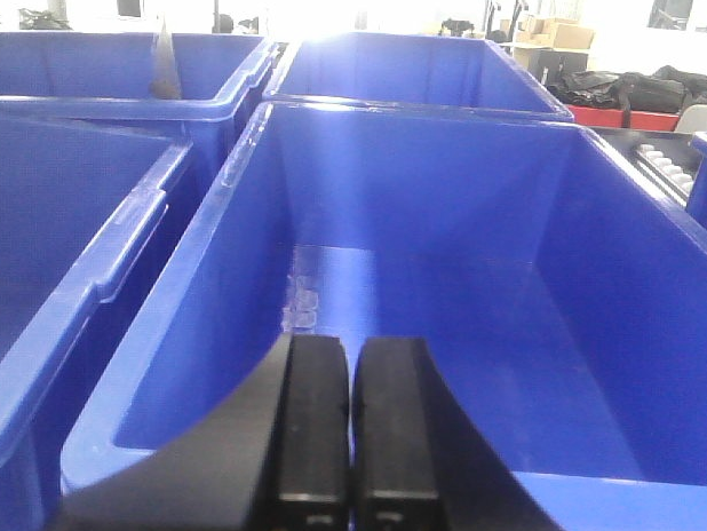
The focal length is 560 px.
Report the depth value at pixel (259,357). Close to 49.7 centimetres.
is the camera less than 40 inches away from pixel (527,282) yes
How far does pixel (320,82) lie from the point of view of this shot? Looks like 103.2 centimetres.
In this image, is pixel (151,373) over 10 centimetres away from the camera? yes
